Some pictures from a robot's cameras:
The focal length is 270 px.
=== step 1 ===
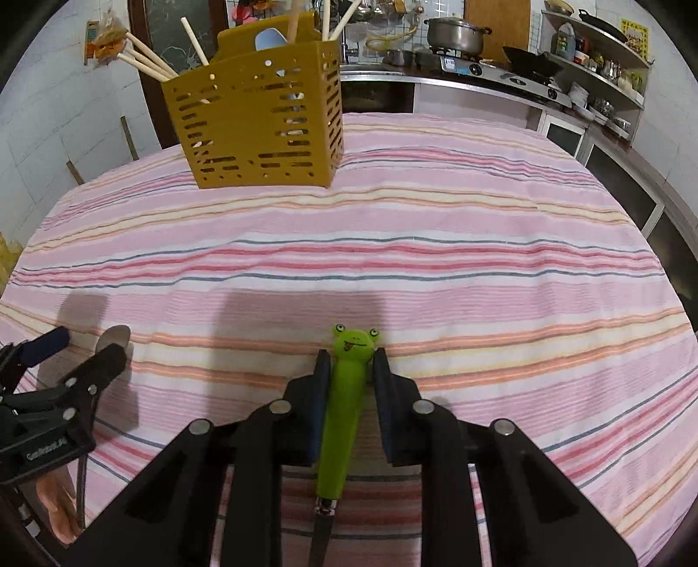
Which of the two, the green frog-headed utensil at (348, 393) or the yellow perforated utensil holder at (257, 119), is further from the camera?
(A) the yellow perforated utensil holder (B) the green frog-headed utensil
A
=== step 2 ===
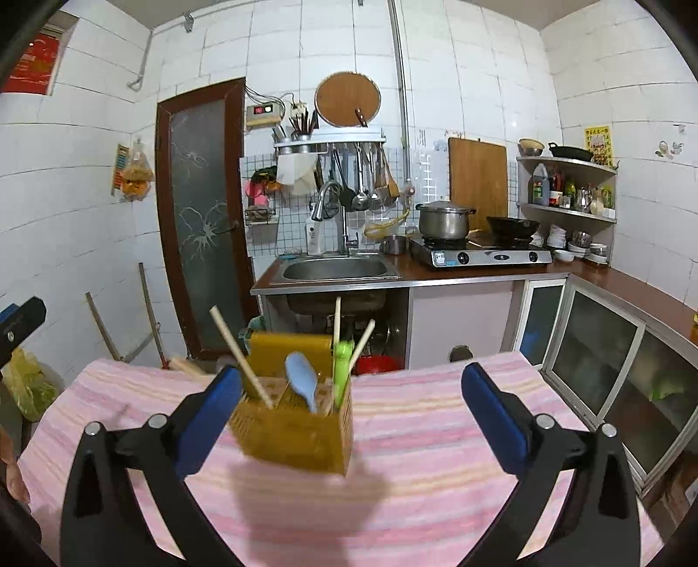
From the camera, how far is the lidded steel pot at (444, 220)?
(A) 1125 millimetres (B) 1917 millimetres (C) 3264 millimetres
A
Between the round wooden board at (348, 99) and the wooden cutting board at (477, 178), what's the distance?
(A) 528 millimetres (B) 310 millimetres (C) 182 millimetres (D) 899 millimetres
D
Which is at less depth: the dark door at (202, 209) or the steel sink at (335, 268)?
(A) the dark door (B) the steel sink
B
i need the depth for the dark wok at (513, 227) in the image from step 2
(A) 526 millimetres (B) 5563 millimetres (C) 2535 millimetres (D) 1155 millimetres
D
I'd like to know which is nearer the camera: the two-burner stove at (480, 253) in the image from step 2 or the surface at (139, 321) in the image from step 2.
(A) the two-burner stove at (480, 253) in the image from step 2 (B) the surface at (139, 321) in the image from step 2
A
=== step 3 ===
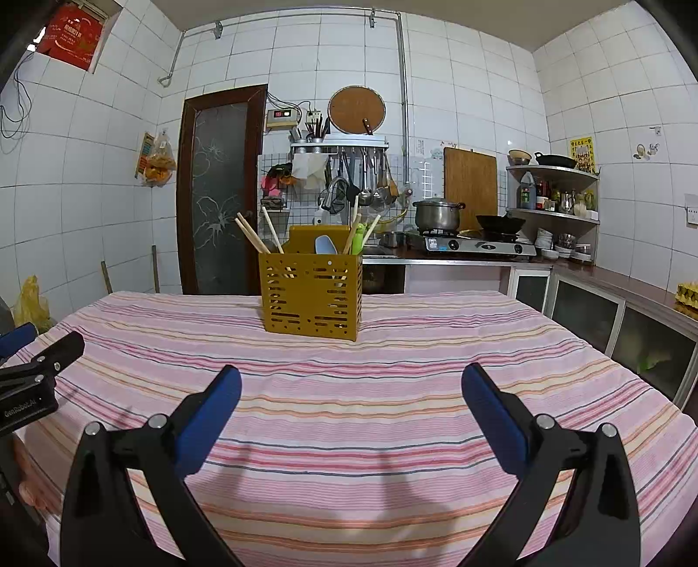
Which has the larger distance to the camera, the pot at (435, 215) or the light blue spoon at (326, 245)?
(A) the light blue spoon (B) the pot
B
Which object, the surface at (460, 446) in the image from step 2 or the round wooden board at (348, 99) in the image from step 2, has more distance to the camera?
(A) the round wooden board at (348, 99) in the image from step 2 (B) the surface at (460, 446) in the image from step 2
A
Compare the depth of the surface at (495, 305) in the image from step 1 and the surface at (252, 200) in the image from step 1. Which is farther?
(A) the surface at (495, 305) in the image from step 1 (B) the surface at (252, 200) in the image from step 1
B
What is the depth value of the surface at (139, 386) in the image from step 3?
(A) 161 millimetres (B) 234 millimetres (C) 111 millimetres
B
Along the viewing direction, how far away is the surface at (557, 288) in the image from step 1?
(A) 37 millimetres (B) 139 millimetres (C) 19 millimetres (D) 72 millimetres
B
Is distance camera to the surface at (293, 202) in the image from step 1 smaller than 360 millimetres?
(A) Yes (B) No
A
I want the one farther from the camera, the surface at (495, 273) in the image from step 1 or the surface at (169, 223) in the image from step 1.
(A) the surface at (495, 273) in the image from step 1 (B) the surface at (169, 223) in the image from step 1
B
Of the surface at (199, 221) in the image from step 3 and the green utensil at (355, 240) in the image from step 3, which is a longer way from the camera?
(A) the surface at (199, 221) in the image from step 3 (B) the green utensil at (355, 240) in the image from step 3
A
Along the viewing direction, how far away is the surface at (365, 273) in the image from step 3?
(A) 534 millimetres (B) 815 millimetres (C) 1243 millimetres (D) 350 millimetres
C
